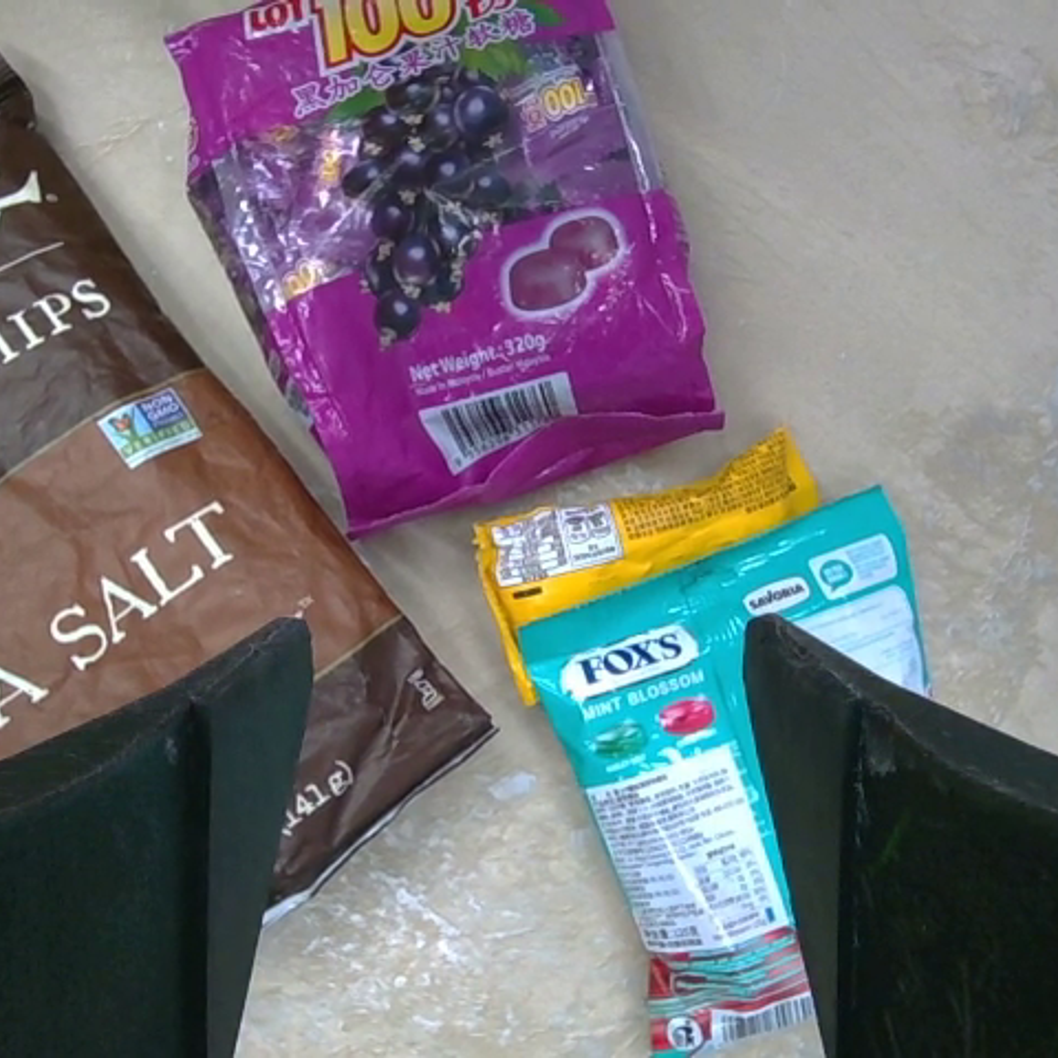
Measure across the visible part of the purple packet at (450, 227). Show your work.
True span ≈ 12.8 cm
Endpoints: (241, 298), (653, 160)
Span in the image = sqrt((653 - 241)^2 + (298 - 160)^2) = 434 px
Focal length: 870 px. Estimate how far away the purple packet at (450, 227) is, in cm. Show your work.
Distance from the camera = focal length * true span / span in the image = 870 * 12.8 / 434 = 25.7 cm
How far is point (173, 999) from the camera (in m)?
0.092
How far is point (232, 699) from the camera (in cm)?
11.0
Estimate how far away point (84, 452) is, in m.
0.250
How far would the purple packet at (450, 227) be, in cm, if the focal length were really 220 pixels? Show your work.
Distance from the camera = focal length * true span / span in the image = 220 * 12.8 / 434 = 6.5 cm
